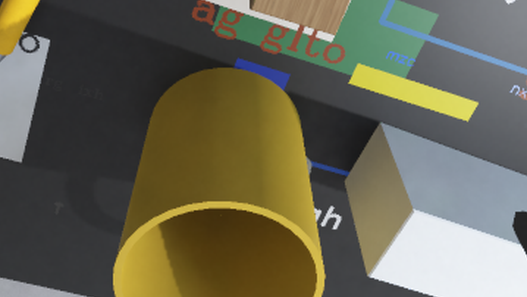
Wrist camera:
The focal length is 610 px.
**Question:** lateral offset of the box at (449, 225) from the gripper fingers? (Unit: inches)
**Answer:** right by 3.3 inches

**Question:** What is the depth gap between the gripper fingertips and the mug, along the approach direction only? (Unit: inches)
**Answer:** ~5.8 inches

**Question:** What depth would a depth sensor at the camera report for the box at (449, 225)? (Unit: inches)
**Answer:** ~10.5 inches

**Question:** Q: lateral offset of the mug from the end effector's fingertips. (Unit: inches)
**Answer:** left by 0.7 inches

